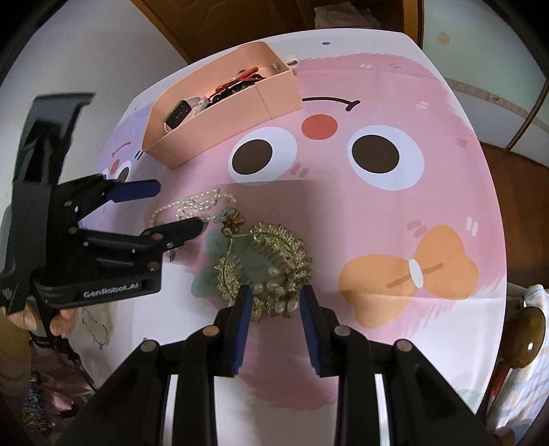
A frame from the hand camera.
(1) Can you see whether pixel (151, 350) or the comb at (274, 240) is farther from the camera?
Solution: The comb at (274, 240)
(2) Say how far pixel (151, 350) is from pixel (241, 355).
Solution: 1.4 in
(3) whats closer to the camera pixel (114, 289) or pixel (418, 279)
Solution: Pixel (114, 289)
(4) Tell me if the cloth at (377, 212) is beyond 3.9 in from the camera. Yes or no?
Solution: Yes
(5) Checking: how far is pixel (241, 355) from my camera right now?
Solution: 3.0 in
